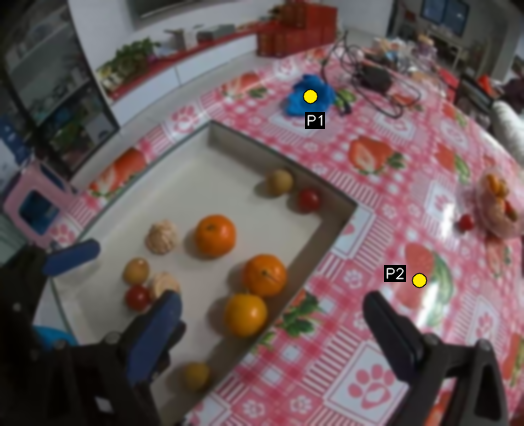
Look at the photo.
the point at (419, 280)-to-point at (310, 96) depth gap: 153 mm
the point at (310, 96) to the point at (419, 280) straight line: 321 mm
